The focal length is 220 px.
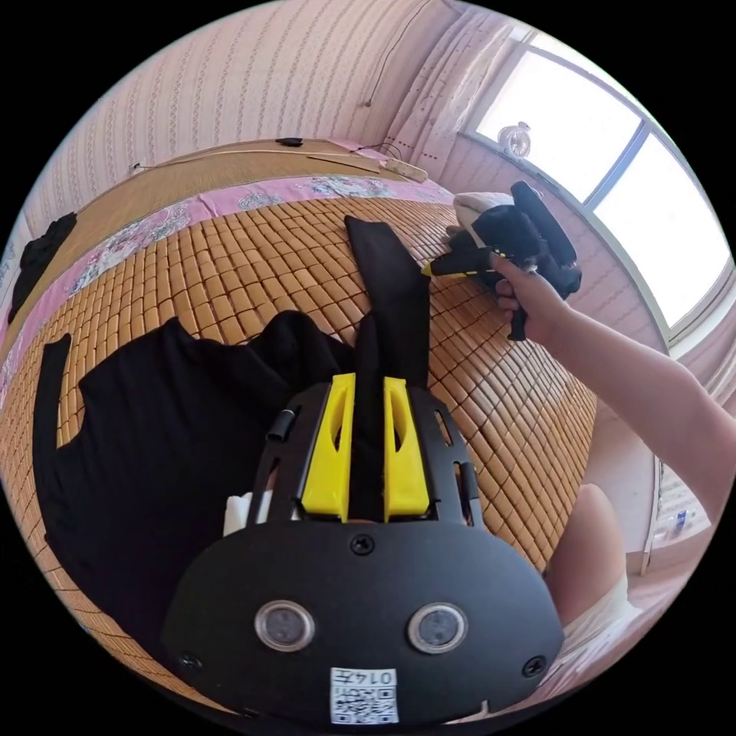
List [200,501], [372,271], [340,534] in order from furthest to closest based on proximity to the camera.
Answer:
[372,271]
[200,501]
[340,534]

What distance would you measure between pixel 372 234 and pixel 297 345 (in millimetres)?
315

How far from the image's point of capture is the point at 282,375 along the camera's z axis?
0.22 meters

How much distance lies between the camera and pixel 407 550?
44mm

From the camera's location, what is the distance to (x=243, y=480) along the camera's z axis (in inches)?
6.69

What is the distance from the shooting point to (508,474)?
258 millimetres

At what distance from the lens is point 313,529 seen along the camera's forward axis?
0.159ft

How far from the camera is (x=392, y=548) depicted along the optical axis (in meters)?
0.04

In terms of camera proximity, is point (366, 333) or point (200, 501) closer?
point (200, 501)

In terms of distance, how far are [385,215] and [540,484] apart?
679 millimetres

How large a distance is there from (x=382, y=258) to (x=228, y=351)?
301mm

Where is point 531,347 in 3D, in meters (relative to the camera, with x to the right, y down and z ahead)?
(0.368, -0.063, 0.412)

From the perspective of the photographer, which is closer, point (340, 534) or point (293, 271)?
point (340, 534)

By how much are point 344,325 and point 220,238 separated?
302mm

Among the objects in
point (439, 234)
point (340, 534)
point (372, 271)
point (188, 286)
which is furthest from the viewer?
point (439, 234)

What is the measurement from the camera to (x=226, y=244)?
0.28 meters

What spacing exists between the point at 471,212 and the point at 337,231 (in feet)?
0.93

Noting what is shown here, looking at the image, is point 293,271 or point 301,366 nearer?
point 301,366

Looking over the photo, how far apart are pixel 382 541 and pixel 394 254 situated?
0.43m

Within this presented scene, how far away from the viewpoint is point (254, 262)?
279mm

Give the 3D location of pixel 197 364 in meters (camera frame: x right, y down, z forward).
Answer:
(-0.194, -0.012, 0.196)

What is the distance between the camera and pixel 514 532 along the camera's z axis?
0.22 meters

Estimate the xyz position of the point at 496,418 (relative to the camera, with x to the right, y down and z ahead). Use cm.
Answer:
(19.1, 6.6, 29.3)
